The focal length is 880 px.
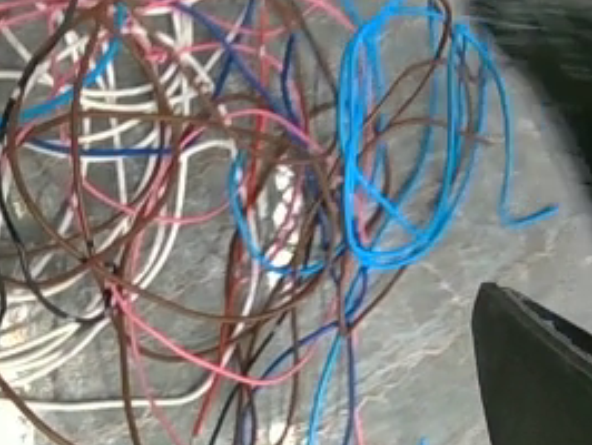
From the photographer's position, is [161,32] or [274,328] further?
[274,328]

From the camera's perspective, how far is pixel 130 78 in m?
0.24

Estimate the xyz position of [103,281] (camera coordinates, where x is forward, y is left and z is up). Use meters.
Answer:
(0.220, 0.049, -0.015)

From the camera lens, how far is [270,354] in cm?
27.4

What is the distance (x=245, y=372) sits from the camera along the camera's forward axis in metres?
0.27

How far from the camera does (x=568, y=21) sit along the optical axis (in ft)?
0.62

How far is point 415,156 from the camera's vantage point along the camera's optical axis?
307 millimetres

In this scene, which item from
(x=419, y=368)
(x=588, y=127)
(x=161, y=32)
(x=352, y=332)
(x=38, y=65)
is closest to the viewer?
(x=588, y=127)

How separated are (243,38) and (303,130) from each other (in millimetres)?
35

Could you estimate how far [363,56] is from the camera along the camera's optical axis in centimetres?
29.0

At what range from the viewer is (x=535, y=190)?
13.57 inches

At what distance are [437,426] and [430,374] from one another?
0.02m

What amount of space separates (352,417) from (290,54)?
12.2cm

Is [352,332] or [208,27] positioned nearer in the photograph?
[208,27]

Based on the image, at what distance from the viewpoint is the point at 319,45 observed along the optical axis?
0.911ft

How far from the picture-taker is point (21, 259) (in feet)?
0.74

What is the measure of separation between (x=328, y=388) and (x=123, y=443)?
74mm

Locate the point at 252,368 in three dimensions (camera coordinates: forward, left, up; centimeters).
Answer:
(27.1, 1.4, -4.5)

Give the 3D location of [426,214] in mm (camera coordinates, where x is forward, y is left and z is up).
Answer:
(311, -45, 3)

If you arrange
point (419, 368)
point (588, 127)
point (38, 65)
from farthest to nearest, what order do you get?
point (419, 368), point (38, 65), point (588, 127)

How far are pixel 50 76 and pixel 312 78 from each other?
8.6 cm

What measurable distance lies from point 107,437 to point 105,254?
0.05 m

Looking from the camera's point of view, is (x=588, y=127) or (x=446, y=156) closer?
(x=588, y=127)
